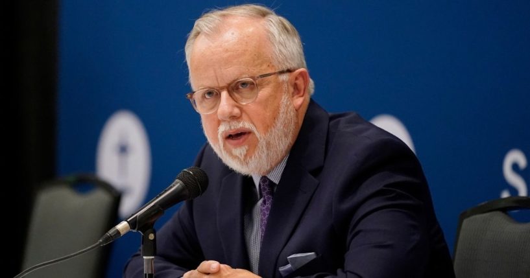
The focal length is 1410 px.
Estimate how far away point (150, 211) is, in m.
4.070
